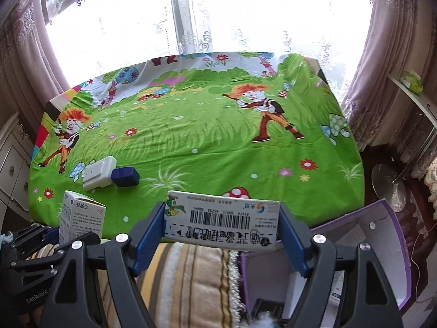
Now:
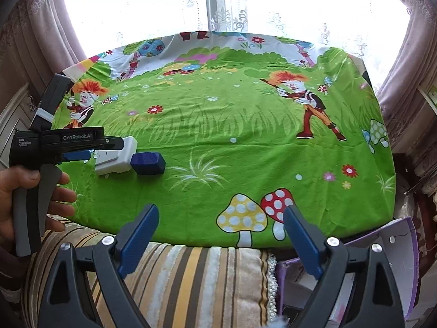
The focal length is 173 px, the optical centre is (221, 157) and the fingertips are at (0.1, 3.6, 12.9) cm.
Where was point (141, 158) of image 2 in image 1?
[119, 172]
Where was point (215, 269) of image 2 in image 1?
[176, 257]
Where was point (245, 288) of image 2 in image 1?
[203, 274]
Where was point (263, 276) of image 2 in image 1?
[223, 265]
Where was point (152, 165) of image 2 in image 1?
[128, 177]
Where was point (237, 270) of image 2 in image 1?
[196, 258]
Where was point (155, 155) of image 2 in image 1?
[130, 168]
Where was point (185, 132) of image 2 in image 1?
[155, 149]
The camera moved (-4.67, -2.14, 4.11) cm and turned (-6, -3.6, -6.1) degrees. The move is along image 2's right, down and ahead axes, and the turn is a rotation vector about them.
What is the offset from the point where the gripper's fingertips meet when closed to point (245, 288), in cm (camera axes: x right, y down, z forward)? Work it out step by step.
In image 1: (203, 274)
Lens distortion: too large to triangulate
Depth ≈ 13.3 cm
Right of the camera ≈ 2.4 cm
Down from the camera ≈ 13.1 cm
Offset = (right, down, depth) - fingertips = (2.4, 13.1, 13.3) - (0.1, 3.6, 12.9) = (2.3, 9.5, 0.4) cm
Would closing now pinch that exact spot? no
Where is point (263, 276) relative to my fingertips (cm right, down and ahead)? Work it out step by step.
In image 1: (223, 265)
Lens distortion: too large to triangulate
Depth ≈ 15.6 cm
Right of the camera ≈ 4.7 cm
Down from the camera ≈ 13.4 cm
Offset = (right, down, depth) - fingertips = (4.7, 13.4, 15.6) - (0.1, 3.6, 12.9) = (4.6, 9.8, 2.7) cm
Would closing now pinch that exact spot? no
